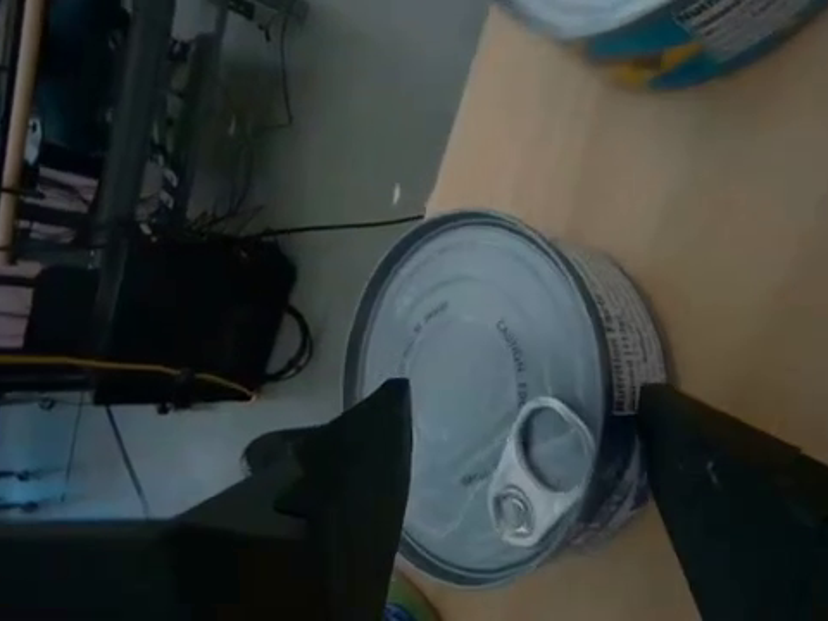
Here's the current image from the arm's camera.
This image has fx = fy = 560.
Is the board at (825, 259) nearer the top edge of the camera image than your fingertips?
Yes.
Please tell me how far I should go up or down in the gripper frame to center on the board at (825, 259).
Move the gripper 2.9 cm up.
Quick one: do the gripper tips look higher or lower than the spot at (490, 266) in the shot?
The gripper tips are lower in the shot.
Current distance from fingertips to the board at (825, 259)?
I'd put it at 6.2 cm.
